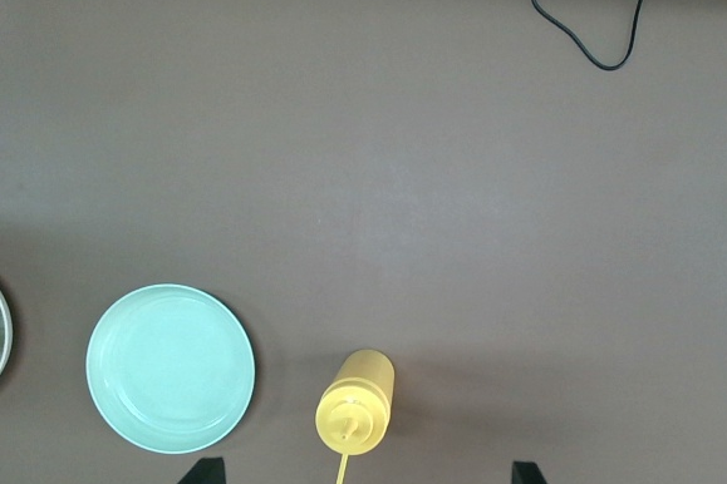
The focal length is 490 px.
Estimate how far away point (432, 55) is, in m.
0.55
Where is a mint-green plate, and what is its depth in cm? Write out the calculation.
Location: (168, 354)
Opposite edges: (170, 285), (170, 453)
Size in the image = 453 - 285 = 168 px
Actual size ~ 19.8 cm
Depth = focal length * actual size / size in the image = 490 * 19.8 / 168 = 57.8 cm
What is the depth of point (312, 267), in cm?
56.9
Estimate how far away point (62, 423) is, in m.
0.59
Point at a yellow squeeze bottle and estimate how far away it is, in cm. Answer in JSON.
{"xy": [353, 414], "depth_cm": 39.7}
